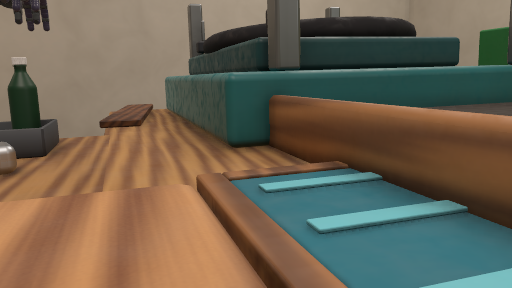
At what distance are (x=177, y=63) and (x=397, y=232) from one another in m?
4.253

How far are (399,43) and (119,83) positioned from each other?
11.893ft

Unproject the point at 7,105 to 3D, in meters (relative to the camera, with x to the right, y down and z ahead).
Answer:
(-2.314, -0.359, 3.988)

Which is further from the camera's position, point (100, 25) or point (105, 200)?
point (100, 25)

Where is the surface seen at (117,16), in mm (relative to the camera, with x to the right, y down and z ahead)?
(-1348, -1241, 4169)

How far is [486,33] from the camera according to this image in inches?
112.04

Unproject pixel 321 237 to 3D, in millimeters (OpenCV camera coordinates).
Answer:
(53, 76, 347)

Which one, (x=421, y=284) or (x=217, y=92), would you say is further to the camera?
(x=217, y=92)

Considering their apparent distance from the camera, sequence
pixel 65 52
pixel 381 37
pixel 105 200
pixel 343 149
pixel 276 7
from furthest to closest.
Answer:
1. pixel 65 52
2. pixel 381 37
3. pixel 276 7
4. pixel 343 149
5. pixel 105 200

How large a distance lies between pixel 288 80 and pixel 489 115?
55.3cm

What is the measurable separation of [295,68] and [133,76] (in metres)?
3.635

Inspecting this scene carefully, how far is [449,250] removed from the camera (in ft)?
1.032

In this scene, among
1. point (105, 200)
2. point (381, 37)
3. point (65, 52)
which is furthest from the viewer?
point (65, 52)

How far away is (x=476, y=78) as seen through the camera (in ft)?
3.467

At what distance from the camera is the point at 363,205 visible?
427 mm

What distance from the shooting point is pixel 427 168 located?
44.5 centimetres

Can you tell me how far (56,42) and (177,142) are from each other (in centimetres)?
359.0

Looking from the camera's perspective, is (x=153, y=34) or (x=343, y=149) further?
(x=153, y=34)

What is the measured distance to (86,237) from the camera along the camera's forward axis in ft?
0.648

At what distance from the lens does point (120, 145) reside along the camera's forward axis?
1001 millimetres

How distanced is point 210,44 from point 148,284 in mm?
1312

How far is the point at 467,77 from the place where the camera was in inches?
41.26

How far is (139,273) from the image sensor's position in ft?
0.522
